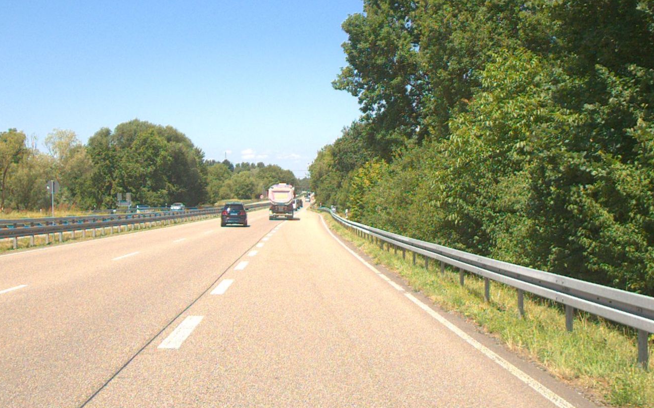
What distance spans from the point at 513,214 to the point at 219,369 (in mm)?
8706

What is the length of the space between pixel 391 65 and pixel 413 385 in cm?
3391

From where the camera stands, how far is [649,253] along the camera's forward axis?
34.8ft

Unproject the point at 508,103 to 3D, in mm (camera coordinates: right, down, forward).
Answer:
(4184, -2210, 19105)

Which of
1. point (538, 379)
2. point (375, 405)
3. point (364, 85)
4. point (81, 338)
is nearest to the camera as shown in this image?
point (375, 405)

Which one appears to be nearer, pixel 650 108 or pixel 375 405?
pixel 375 405

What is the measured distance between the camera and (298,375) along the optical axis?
25.1 ft

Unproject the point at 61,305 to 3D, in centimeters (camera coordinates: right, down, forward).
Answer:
(-422, 154, 1279)

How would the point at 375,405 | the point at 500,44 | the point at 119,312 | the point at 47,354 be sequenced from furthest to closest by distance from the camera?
the point at 500,44 > the point at 119,312 > the point at 47,354 > the point at 375,405

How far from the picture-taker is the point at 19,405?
6280 mm

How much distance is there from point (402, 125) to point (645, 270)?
27.2 meters

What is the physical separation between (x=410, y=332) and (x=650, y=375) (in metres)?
3.82

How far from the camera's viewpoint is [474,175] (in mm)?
20712

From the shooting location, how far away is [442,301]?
13463 millimetres

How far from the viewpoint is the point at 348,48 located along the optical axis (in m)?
37.6

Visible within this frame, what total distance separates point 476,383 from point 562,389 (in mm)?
742

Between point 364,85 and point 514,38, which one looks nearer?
point 514,38

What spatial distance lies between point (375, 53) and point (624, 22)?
83.9 ft

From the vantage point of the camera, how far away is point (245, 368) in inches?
312

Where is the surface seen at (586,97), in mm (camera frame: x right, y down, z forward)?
(3999, -1577, 12799)

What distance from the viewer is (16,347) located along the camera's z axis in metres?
8.92

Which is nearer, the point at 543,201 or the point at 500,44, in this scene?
the point at 543,201

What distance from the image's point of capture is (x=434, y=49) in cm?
2508
